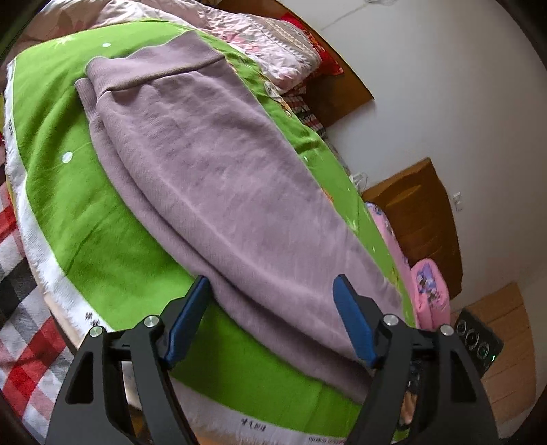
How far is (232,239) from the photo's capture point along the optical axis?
5.55 inches

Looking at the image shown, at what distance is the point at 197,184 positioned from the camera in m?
0.138

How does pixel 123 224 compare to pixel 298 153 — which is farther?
pixel 298 153

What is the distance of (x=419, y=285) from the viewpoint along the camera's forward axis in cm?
136.4

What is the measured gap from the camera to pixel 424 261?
151.1cm

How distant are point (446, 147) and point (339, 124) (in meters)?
0.914

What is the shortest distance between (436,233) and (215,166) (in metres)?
1.962

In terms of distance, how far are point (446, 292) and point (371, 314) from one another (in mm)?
1757

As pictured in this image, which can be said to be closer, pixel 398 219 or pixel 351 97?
pixel 351 97

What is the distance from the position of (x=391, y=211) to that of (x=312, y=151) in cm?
140.1

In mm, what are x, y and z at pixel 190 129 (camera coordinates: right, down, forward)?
(-65, -75, 146)

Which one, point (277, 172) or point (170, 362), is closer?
point (170, 362)

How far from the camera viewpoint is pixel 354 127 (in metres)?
1.391

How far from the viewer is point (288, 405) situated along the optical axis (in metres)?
0.118

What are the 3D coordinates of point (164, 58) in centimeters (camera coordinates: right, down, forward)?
(-10.6, -16.2, 13.7)

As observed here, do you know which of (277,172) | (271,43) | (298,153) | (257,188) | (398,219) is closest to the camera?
(257,188)

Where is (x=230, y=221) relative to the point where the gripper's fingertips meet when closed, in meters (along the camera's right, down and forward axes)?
(-0.030, -0.037, 0.016)

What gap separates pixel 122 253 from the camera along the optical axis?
0.102 meters

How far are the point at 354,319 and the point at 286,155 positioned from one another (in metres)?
0.175

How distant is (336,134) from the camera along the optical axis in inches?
57.85

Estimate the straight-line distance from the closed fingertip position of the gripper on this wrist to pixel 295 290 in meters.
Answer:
0.031

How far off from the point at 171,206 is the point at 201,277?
0.149 ft

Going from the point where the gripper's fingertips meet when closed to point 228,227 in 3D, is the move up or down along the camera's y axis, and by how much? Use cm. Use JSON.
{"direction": "up", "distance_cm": 3.3}

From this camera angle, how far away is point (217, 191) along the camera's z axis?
14.8 cm

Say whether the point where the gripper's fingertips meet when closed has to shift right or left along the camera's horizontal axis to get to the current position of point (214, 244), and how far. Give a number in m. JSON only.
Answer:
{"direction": "left", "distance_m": 0.034}

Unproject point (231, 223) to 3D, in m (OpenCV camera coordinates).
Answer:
(-0.029, -0.001, 0.147)

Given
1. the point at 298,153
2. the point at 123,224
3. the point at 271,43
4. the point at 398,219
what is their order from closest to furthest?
the point at 123,224, the point at 298,153, the point at 271,43, the point at 398,219
